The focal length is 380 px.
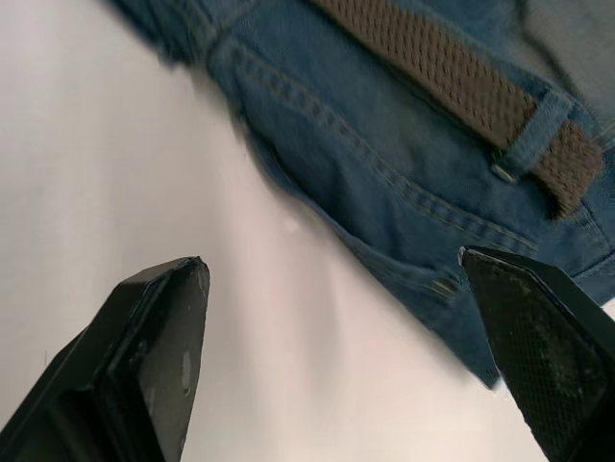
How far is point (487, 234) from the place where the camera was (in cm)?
17.7

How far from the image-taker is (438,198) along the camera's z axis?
0.588ft

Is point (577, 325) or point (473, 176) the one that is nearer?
point (577, 325)

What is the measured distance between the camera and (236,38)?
189 mm

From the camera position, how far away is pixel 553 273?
0.07 metres

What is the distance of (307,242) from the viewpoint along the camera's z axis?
20.8 cm

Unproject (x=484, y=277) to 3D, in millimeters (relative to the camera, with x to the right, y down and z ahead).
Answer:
(42, 12, 88)

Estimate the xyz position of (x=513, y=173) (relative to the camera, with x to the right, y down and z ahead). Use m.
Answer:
(0.096, -0.025, 0.173)

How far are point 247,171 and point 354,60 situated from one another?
8.1cm

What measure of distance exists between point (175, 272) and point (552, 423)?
76 millimetres

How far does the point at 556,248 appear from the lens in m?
0.18

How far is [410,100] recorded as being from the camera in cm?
18.5

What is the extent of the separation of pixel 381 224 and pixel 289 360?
9.1cm

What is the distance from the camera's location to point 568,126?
6.64 inches

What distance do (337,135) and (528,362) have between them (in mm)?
137

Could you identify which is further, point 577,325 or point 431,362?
point 431,362

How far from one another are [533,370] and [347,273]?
13.9cm

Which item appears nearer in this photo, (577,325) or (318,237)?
(577,325)

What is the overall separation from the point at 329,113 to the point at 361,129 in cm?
1.8

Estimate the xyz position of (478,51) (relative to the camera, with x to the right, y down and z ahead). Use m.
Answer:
(0.081, -0.083, 0.176)

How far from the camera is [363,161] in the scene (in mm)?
184
